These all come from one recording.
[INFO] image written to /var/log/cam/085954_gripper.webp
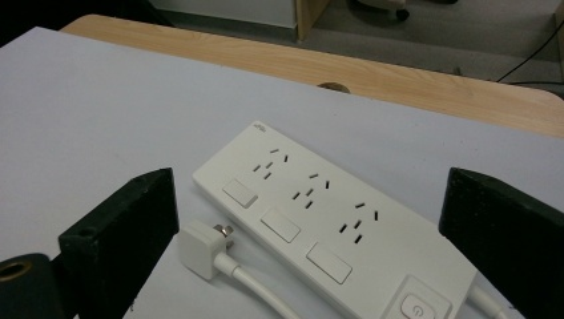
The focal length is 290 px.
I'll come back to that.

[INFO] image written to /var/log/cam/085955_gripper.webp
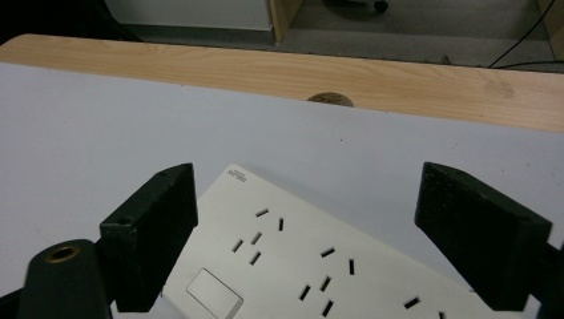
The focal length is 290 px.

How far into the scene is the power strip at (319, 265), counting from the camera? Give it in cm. 14.6
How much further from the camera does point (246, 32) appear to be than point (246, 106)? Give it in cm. 116.4
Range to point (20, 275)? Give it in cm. 19.3
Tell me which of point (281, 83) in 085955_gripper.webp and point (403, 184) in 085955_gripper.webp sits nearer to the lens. point (403, 184) in 085955_gripper.webp
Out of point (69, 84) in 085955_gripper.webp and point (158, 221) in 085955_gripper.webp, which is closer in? point (158, 221) in 085955_gripper.webp
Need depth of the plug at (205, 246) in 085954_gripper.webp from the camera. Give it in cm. 19.7
